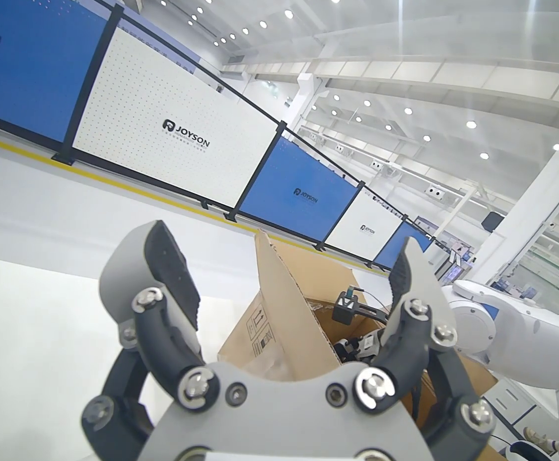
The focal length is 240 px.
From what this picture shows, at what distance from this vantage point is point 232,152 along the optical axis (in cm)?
234.3

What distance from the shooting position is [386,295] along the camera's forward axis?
144.25 inches

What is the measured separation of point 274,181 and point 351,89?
7.43 m

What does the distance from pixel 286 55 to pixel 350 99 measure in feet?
9.32

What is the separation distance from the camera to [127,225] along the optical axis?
1.63 metres

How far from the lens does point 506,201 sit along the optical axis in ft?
21.43

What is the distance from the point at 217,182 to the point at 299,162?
949 mm

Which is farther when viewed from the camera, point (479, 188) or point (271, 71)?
point (271, 71)

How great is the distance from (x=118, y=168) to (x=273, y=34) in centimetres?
921.9

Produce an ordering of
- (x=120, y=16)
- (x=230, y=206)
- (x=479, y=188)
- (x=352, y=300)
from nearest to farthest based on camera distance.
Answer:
(x=352, y=300) → (x=120, y=16) → (x=230, y=206) → (x=479, y=188)

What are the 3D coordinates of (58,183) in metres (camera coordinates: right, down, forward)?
(-1.495, -0.315, 1.565)

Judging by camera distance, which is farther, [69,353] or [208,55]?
[208,55]

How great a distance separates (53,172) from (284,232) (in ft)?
7.82

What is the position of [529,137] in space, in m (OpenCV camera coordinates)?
(6.790, -2.543, 5.690)

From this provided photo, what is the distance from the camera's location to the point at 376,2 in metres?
5.69

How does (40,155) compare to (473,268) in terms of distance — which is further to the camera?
(473,268)

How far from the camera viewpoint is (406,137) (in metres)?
8.39

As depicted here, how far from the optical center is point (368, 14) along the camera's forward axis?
241.66 inches

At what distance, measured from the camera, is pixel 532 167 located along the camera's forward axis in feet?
20.52

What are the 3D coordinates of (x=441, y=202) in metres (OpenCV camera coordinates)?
(5.396, -0.944, 7.639)

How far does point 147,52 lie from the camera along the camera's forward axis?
1686 mm

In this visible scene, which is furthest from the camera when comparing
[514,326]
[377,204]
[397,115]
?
[397,115]

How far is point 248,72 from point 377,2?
4670 mm
